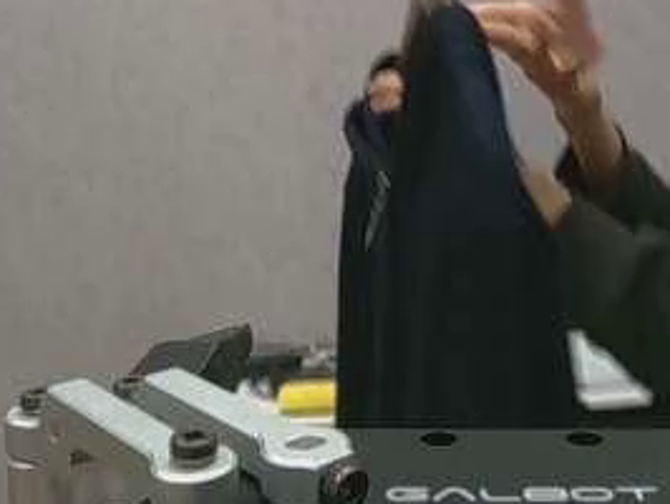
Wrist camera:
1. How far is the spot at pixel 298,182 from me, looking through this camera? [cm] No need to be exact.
roughly 175 cm
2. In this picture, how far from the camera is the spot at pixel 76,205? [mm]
roughly 1732 mm
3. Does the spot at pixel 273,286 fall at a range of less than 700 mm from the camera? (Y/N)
N
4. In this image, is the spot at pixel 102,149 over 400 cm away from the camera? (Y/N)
N
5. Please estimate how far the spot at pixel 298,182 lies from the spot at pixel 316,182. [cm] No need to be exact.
roughly 3 cm
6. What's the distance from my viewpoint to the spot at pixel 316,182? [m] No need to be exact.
roughly 1.75 m
